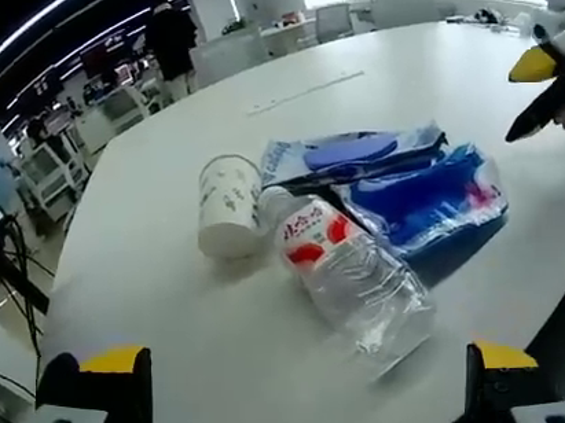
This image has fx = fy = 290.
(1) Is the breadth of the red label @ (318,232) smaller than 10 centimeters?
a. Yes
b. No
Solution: a
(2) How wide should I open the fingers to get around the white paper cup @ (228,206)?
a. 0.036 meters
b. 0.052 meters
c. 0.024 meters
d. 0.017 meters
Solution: b
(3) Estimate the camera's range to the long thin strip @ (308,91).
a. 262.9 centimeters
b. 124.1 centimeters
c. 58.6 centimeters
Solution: c
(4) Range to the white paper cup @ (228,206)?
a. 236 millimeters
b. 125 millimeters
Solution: a
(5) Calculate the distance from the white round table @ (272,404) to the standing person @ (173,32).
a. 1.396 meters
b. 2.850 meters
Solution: b
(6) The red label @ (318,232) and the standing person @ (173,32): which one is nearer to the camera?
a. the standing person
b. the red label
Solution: b
